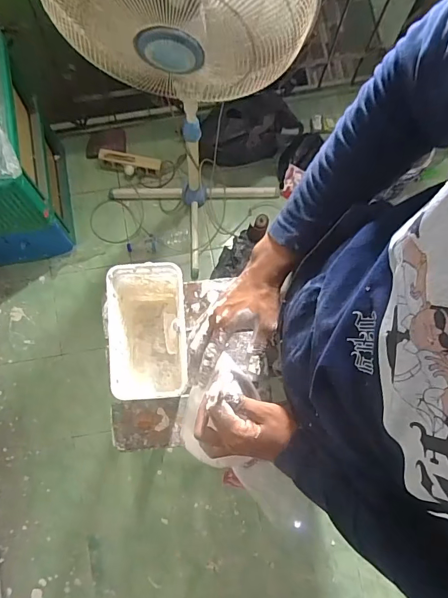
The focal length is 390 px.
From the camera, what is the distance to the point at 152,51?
703mm

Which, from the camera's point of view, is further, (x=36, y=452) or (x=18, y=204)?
(x=36, y=452)

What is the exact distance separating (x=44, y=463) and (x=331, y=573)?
42.04 inches

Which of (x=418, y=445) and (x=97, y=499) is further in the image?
(x=97, y=499)

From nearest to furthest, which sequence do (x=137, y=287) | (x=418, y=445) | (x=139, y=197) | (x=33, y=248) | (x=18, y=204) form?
(x=418, y=445), (x=137, y=287), (x=18, y=204), (x=33, y=248), (x=139, y=197)

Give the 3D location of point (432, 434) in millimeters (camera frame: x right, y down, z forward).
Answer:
(151, 102, 277)

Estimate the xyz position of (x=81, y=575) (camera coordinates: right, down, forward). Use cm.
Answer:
(-49.3, 96.1, 115.9)

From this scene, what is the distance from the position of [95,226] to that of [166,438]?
1057mm

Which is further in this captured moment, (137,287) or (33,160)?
(33,160)

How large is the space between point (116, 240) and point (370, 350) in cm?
129.2

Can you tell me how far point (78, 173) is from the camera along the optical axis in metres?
1.533

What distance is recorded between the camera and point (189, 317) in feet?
2.365

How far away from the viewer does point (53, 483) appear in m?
1.230

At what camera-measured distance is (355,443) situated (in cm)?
36.1

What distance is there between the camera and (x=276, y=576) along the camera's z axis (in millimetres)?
1177

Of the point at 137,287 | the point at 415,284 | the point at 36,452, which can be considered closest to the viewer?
the point at 415,284

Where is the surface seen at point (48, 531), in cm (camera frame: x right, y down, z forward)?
(-61.0, 81.3, 118.6)

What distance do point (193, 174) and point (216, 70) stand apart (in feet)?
2.350

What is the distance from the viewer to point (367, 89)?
16.70 inches

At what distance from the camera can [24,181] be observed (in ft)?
3.573

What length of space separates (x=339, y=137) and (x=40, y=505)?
138.6 cm

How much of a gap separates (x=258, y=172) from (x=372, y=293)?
1326 millimetres

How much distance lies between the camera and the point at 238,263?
4.714 feet
